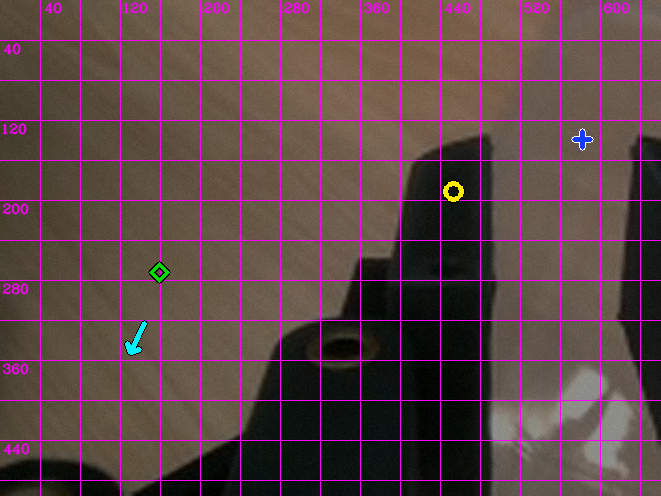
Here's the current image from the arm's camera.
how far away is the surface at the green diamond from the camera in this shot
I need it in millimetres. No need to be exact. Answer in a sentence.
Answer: Relative to the camera, the surface at the green diamond sits at a depth of 286 mm.
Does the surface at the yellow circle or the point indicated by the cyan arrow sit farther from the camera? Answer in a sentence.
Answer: In terms of distance to the camera, between the surface at the yellow circle and the point indicated by the cyan arrow the larger belongs to the point indicated by the cyan arrow.
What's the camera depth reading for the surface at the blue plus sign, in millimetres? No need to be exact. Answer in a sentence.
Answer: The estimated depth of the surface at the blue plus sign from the camera is 299 mm.
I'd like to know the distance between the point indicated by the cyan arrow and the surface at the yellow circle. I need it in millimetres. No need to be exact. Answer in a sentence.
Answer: The direct distance between the point indicated by the cyan arrow and the surface at the yellow circle works out to 195 mm.
